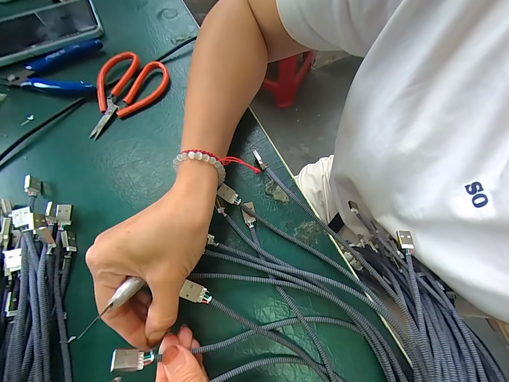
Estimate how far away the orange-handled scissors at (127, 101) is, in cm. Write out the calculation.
Opposite edges: (90, 134), (169, 83)
Actual size across the view ≈ 10.7 cm
Size in pixels = sqrt((169 - 90)^2 + (134 - 83)^2) = 94 px
Focal length ≈ 240 px
Depth = focal length * actual size / size in pixels = 240 * 10.7 / 94 = 27.3 cm
